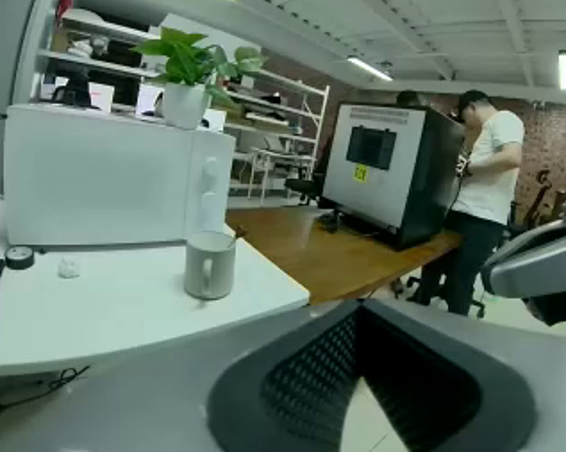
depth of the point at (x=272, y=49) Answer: Around 4025 mm.
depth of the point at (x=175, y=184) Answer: Around 569 mm.
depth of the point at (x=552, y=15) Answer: Around 1343 mm.
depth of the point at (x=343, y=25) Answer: Around 3348 mm.
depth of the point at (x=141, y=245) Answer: Around 591 mm.
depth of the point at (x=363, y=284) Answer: Around 643 mm.
